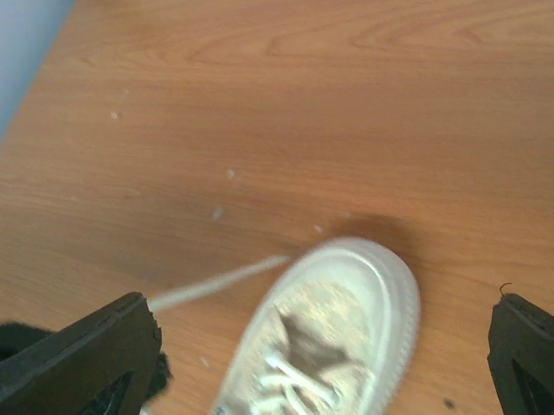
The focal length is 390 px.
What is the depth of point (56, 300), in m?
0.388
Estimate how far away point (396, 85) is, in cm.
32.3
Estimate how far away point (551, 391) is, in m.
0.069
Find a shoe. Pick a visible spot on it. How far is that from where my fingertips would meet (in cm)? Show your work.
Where the fingertips would meet: pixel (320, 314), depth ≈ 9.5 cm
Shoe: pixel (329, 338), depth ≈ 23.3 cm
Forward = object depth - fingertip depth = 23.3 - 9.5 = 13.8 cm
Right of the fingertips ≈ 0.7 cm
Down from the fingertips ≈ 6.4 cm
Distance = sqrt(forward^2 + right^2 + down^2) = sqrt(13.8^2 + 0.7^2 + 6.4^2) = 15.2 cm
